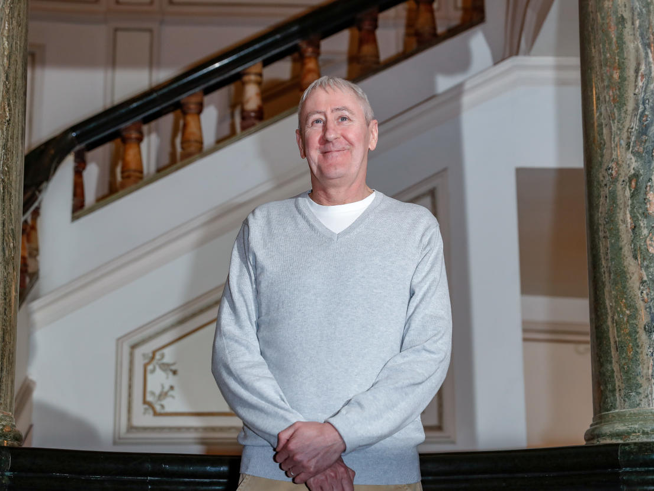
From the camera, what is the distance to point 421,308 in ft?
6.51

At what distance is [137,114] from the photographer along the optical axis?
4699 mm

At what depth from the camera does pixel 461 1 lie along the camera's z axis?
22.9 feet

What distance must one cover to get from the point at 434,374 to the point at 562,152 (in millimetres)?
3044

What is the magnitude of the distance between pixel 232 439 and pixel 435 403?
3.29ft

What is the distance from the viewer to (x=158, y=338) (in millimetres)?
4499

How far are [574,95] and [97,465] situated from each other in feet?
10.8

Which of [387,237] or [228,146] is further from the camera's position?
[228,146]

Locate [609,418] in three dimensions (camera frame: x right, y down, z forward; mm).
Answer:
(818, 501, 2605)

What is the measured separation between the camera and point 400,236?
205 cm

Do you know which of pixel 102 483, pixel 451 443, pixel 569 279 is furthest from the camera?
pixel 569 279

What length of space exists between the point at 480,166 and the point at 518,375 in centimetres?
110

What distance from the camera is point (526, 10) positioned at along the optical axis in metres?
4.58

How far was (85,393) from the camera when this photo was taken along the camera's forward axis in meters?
4.39

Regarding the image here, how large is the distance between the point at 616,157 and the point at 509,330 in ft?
5.93

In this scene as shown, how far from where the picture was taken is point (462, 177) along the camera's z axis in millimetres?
4725

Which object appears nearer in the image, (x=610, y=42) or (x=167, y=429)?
(x=610, y=42)

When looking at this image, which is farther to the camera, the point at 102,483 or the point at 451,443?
the point at 451,443

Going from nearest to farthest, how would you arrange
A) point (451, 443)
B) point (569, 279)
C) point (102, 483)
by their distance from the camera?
1. point (102, 483)
2. point (451, 443)
3. point (569, 279)

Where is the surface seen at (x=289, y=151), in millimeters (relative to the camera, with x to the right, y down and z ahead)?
(-196, -489, 4709)

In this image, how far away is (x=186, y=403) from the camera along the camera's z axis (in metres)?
4.42

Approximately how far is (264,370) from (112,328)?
2.71 metres

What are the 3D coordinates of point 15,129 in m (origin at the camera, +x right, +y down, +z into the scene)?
(-0.95, -0.35, 2.76)
